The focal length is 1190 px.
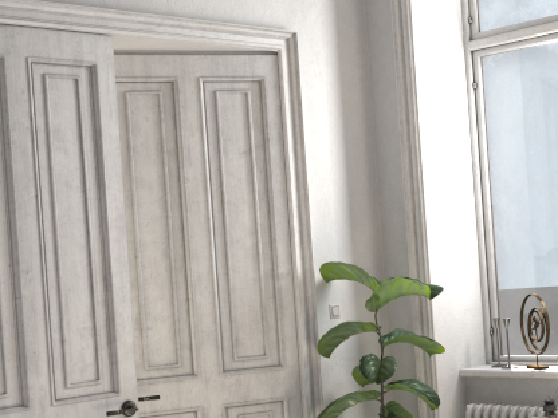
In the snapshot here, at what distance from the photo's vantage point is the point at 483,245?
711 centimetres

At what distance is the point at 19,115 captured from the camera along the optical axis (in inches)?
220

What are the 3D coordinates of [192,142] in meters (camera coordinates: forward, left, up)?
(6.48, 0.46, 0.35)

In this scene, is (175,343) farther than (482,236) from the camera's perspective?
No

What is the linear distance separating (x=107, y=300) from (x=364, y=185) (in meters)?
1.89

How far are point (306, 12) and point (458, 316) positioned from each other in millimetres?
1971

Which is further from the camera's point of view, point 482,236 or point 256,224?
point 482,236

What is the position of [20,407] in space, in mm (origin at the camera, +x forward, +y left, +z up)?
(5455, 1168, -906)

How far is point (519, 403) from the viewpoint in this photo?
6.68 m

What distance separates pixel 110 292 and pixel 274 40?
1751mm

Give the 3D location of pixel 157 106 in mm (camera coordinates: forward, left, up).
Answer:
(6453, 643, 545)

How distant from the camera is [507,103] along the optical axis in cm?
700

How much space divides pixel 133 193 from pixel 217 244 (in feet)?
1.75

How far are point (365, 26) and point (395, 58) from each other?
352 millimetres

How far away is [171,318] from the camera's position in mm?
6401

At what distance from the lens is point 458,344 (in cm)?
693

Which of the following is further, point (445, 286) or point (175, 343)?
point (445, 286)

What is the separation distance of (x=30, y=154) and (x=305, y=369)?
198 centimetres

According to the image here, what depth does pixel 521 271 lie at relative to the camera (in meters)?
6.95

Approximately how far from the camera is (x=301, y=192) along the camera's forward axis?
21.8 feet

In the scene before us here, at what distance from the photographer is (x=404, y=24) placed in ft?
22.7
